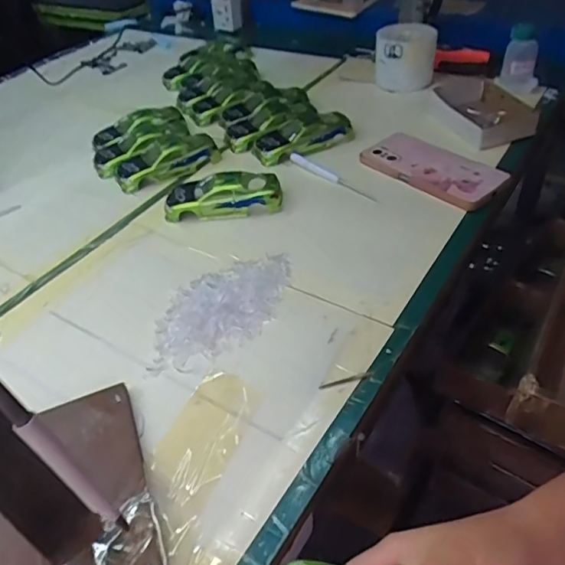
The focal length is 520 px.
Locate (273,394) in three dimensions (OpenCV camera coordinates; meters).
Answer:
(-0.007, 0.085, 0.393)

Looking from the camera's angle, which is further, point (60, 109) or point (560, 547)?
point (60, 109)

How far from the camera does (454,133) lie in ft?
2.074

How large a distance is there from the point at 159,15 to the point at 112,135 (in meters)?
0.533

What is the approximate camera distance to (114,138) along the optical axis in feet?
2.199

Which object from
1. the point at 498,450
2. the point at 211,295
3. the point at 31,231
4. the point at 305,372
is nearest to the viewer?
the point at 305,372

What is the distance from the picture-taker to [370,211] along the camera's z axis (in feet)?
1.837

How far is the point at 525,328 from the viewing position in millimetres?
554

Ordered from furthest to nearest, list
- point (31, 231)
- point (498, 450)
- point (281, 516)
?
1. point (31, 231)
2. point (498, 450)
3. point (281, 516)

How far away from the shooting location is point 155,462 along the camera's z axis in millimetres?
360

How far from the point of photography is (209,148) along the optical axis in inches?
24.48

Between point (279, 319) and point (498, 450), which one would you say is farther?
point (498, 450)

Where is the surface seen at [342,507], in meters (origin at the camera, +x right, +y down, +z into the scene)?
(0.116, 0.434, 1.009)

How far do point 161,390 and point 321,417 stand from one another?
0.126 meters

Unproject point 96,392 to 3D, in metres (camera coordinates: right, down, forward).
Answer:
(-0.141, 0.083, 0.395)

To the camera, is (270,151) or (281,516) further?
(270,151)

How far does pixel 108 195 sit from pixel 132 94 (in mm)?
284

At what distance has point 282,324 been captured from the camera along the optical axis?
44.1 centimetres

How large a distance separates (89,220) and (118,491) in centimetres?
34.6

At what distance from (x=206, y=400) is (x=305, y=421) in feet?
0.257

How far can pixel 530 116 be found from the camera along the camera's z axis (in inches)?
24.02

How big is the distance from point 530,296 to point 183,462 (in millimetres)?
426

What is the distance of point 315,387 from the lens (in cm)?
39.5
